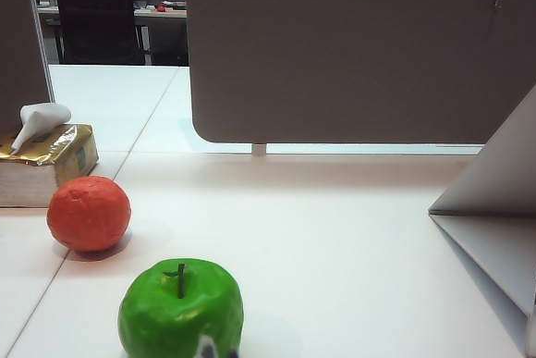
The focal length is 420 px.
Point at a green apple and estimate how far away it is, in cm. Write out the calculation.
Location: (179, 321)
Edge pixels: (125, 350), (237, 282)
Size in pixels = √((237 − 125)² + (350 − 282)²) = 131 px
True size ≈ 7.9 cm
Distance = focal length × true size / size in pixels = 420 × 7.9 / 131 = 25.3 cm
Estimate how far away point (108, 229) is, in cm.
38.5
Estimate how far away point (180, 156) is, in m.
0.643
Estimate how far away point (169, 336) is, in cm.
24.1
